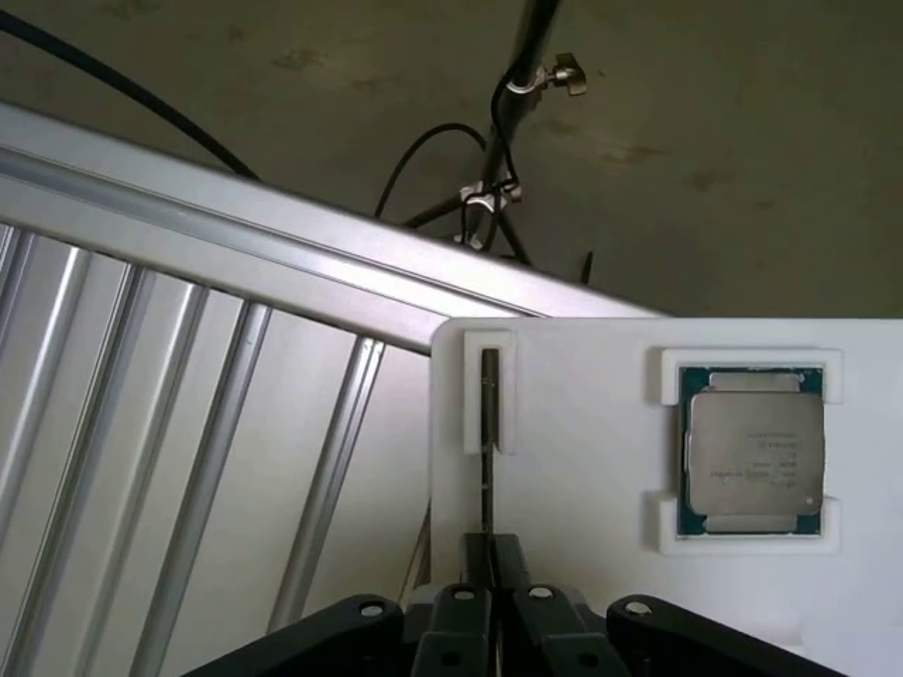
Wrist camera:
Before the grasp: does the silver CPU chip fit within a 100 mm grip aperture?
yep
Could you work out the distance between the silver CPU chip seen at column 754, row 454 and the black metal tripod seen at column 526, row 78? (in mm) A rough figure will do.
278 mm
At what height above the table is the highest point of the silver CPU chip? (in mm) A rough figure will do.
24 mm
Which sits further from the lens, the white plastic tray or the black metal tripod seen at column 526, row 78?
the black metal tripod
